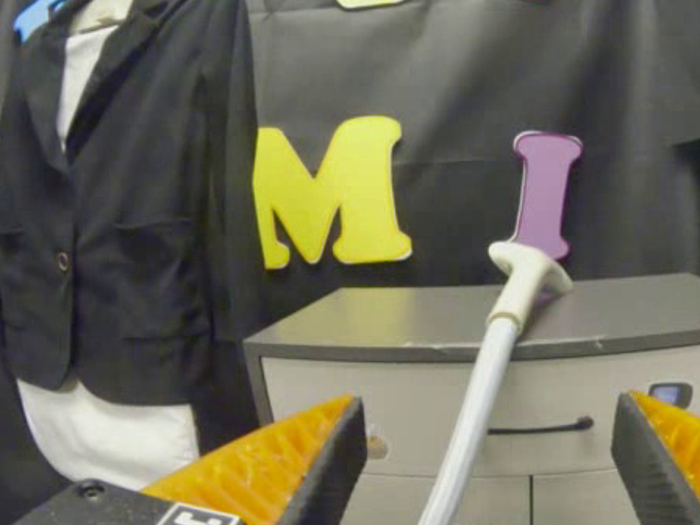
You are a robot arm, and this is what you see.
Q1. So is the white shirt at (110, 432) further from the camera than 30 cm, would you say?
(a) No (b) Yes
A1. b

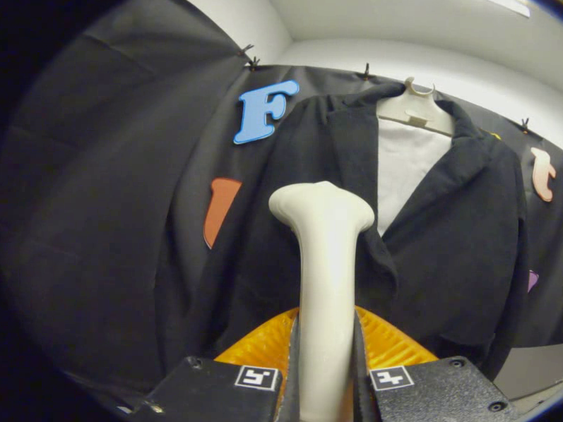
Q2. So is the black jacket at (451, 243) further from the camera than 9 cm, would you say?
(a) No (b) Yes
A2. b

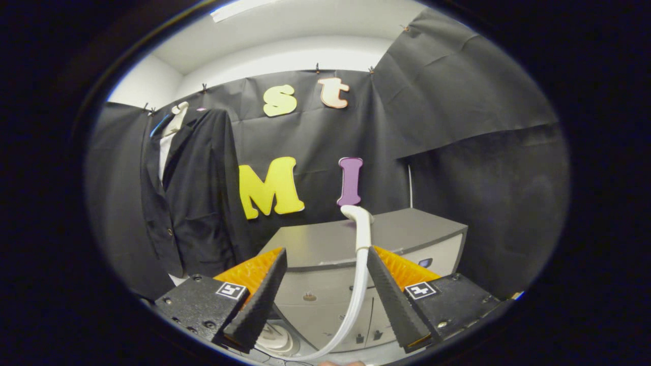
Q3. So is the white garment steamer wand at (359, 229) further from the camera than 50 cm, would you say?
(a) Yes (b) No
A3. b

